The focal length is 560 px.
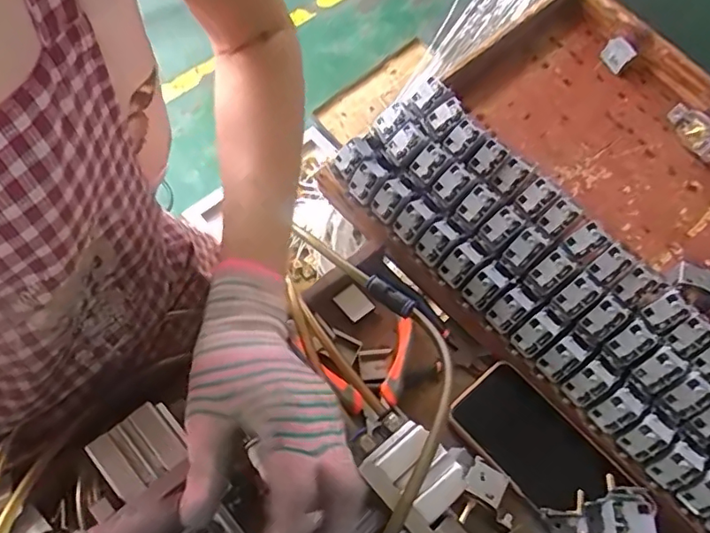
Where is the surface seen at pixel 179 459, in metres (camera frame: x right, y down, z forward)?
(-0.119, 0.131, 0.361)

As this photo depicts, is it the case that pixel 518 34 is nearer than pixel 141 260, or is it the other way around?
pixel 141 260

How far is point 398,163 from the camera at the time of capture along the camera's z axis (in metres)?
0.532

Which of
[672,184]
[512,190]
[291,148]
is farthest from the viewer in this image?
[672,184]

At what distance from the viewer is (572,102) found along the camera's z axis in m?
0.669

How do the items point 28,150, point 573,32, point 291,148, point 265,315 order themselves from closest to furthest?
1. point 28,150
2. point 265,315
3. point 291,148
4. point 573,32

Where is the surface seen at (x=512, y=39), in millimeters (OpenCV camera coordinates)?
(185, -265, 725)

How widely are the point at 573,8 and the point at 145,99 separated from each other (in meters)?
0.558

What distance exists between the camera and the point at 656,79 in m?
0.711

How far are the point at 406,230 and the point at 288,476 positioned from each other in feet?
0.923

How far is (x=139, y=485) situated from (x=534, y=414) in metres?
0.360

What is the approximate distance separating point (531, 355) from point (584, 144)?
0.276 meters

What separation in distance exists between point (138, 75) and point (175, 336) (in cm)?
19.7

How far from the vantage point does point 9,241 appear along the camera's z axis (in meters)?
0.243

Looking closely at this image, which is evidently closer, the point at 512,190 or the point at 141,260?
the point at 141,260

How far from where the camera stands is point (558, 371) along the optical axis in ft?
1.495

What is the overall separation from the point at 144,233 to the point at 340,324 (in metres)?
0.200

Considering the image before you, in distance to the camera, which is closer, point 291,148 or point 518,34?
point 291,148

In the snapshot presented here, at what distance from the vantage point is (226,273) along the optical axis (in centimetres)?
34.4

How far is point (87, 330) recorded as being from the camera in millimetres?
336

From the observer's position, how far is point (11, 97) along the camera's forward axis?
0.222 m

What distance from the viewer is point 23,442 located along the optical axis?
14.61 inches

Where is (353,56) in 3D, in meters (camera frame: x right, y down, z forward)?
(-0.013, -0.646, 1.873)
